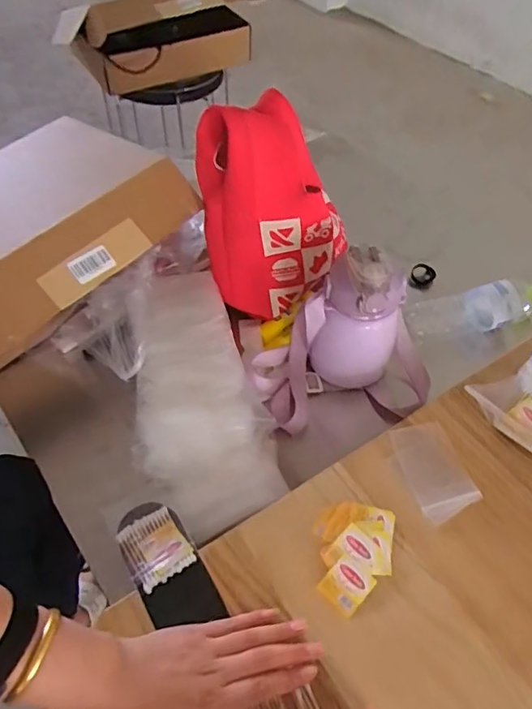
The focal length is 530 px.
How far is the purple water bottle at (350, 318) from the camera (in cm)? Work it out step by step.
Edge pixels: (374, 247), (329, 385)
Actual size ≈ 17.7 cm
Apparent size = √((374 − 329)² + (385 − 247)²) = 145 px
Distance from the camera = focal length × actual size / apparent size = 530 × 17.7 / 145 = 64.7 cm
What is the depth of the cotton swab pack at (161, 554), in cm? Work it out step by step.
Edge pixels: (130, 511), (172, 578)
Actual size ≈ 7.6 cm
Apparent size = √((172 − 130)² + (578 − 511)²) = 79 px
Distance from the camera = focal length × actual size / apparent size = 530 × 7.6 / 79 = 51.0 cm
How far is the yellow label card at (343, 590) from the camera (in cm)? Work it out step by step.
Edge pixels: (366, 565), (333, 606)
Actual size ≈ 4.9 cm
Apparent size = √((366 − 333)² + (606 − 565)²) = 53 px
Distance from the camera = focal length × actual size / apparent size = 530 × 4.9 / 53 = 49.0 cm
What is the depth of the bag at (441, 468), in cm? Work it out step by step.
Edge pixels: (400, 427), (455, 515)
Actual size ≈ 11.1 cm
Apparent size = √((455 − 400)² + (515 − 427)²) = 104 px
Distance from the camera = focal length × actual size / apparent size = 530 × 11.1 / 104 = 56.6 cm
